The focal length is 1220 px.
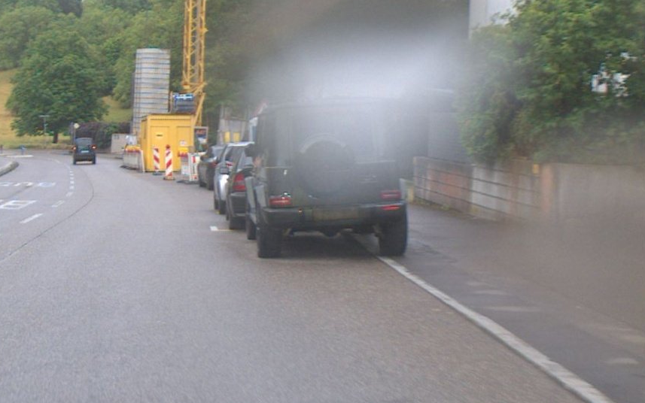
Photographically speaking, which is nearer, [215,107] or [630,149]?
[630,149]

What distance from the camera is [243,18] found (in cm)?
7706

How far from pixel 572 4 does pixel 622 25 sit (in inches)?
32.2

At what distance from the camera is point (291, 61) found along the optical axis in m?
79.4

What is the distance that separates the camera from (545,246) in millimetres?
16656

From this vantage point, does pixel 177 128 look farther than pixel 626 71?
Yes

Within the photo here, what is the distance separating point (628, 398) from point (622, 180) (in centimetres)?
1185

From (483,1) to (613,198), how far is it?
90.8ft

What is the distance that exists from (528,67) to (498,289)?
7050 mm

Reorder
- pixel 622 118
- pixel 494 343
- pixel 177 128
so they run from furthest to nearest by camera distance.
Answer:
pixel 177 128 > pixel 622 118 > pixel 494 343

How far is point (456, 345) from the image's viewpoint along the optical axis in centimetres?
943

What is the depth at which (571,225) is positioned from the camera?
726 inches

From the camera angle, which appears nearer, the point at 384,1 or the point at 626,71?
the point at 626,71

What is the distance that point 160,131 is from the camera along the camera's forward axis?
6302cm

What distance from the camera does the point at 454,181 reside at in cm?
2563

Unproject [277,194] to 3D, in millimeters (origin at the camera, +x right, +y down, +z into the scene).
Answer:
(-567, -85, 15286)

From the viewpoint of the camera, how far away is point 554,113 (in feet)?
60.7

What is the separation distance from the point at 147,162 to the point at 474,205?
43.0 metres

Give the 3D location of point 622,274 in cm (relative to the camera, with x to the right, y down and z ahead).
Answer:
(328, 75, 1371)

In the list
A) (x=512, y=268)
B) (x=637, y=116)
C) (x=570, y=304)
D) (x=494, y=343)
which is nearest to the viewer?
(x=494, y=343)

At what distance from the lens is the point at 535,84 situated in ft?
62.1

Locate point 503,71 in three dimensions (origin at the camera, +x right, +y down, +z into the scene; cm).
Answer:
(268, -187, 1831)

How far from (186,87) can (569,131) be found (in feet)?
179
